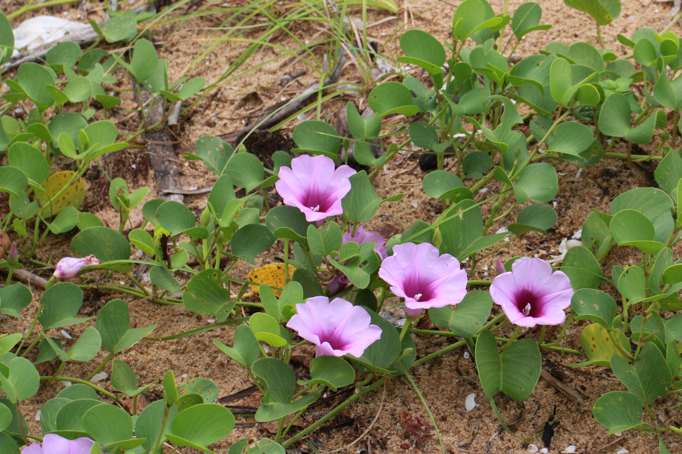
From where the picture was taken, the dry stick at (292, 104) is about 751mm away.
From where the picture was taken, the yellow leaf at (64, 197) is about 651mm away.
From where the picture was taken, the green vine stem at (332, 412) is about 520mm away.
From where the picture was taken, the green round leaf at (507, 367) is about 504mm away.
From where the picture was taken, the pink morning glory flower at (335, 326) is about 476mm away.
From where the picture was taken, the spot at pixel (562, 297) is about 480mm away.
